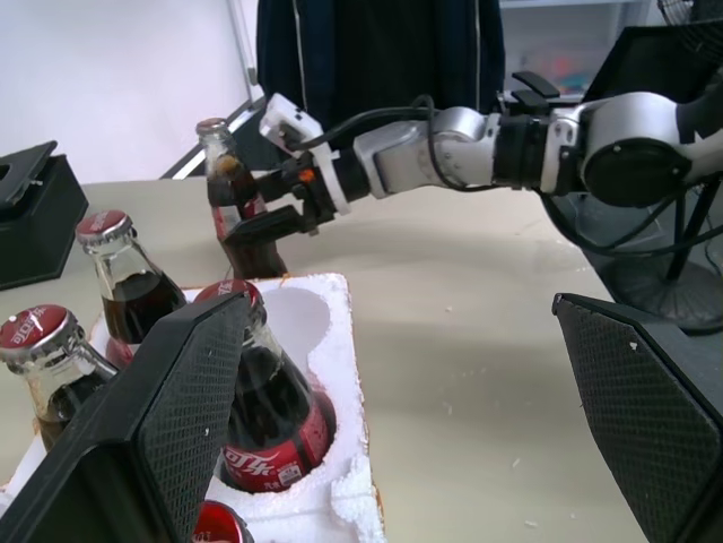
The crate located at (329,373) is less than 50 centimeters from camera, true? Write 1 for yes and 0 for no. 1
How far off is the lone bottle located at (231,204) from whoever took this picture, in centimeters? 39.4 centimeters
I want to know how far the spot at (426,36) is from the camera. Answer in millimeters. 813 millimeters
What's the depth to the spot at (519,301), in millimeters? 420 millimeters
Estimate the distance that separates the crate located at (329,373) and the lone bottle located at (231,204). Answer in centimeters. 20.9 centimeters
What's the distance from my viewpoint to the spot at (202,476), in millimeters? 73 millimeters
